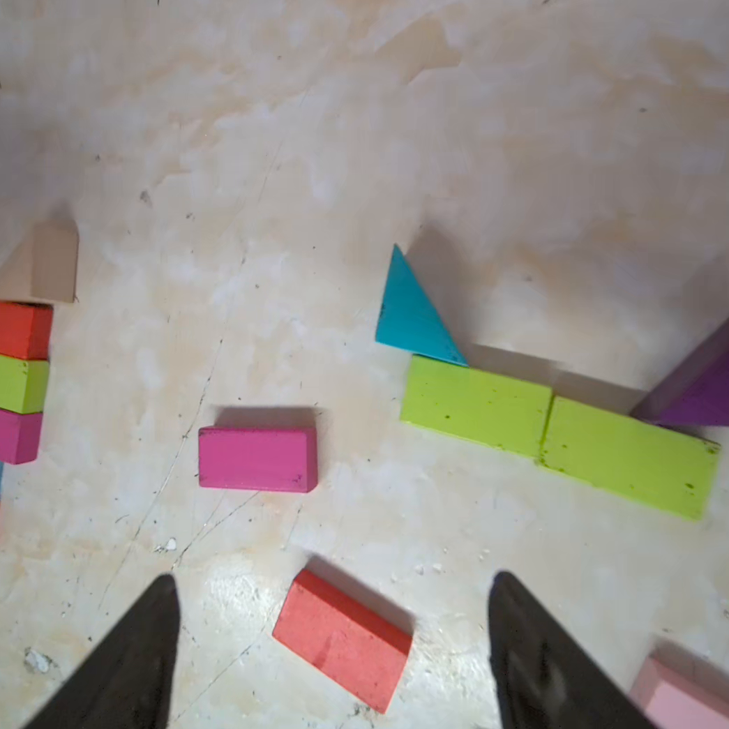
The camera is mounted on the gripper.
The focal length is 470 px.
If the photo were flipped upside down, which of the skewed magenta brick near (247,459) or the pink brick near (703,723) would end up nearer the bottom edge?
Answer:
The skewed magenta brick.
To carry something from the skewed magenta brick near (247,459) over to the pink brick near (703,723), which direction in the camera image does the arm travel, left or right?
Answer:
Right.
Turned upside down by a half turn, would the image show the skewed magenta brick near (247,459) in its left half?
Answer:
No.
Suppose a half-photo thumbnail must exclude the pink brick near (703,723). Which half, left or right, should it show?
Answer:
Left.
